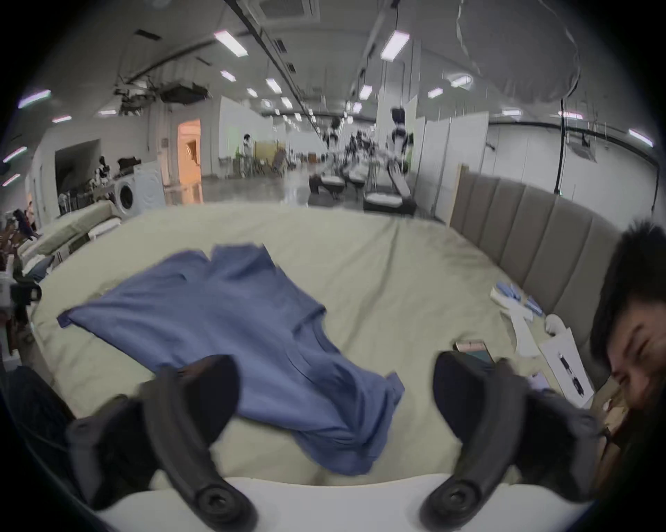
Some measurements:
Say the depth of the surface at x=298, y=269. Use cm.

about 48.0 cm

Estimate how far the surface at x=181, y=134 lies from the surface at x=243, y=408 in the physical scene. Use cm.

about 902.2 cm

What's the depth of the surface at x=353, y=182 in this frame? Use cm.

about 468.2 cm

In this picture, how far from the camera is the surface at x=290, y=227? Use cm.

about 74.2 cm

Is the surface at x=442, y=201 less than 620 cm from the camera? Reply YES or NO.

YES

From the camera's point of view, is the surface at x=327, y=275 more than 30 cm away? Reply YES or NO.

YES

